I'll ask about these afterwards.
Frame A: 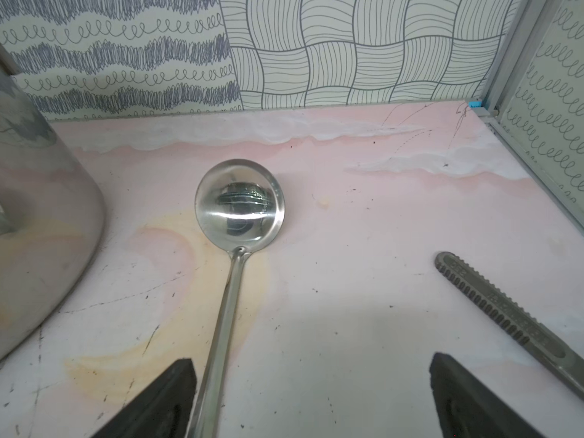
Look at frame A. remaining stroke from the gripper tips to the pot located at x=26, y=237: 0.081 m
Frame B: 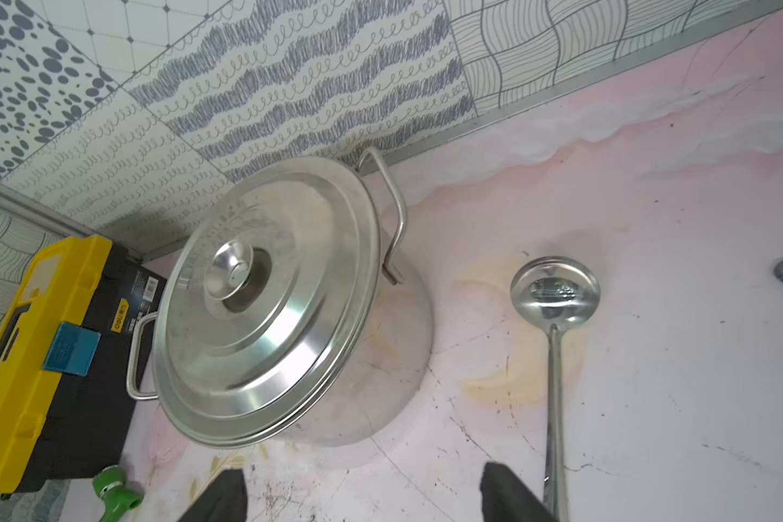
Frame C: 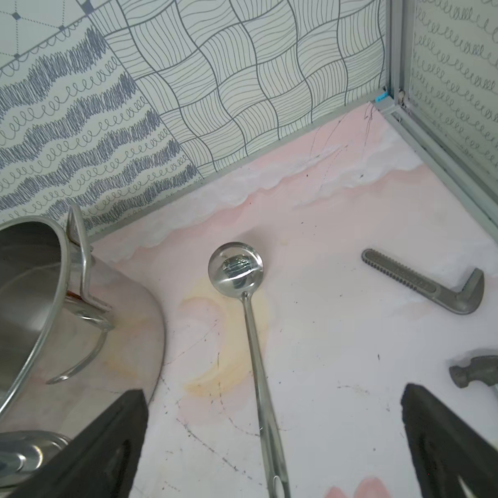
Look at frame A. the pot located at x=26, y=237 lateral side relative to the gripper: left
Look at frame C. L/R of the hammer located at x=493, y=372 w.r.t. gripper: right
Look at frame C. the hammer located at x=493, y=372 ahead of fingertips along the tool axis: 0.112 m
